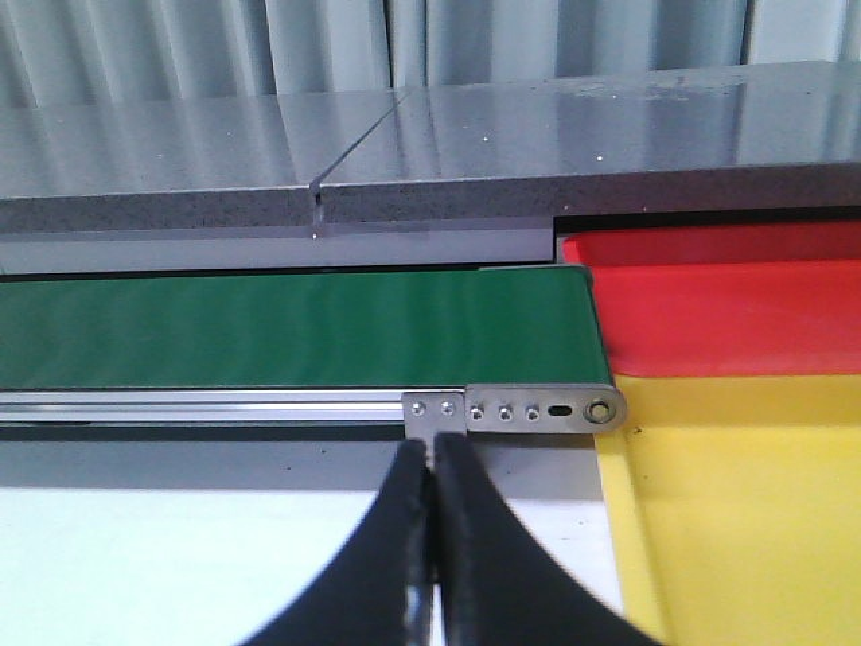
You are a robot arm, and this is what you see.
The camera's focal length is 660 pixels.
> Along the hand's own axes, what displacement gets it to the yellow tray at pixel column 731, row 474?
16.2 cm right, 14.2 cm down, 21.3 cm forward
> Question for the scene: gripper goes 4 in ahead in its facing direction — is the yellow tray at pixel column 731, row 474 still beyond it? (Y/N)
Y
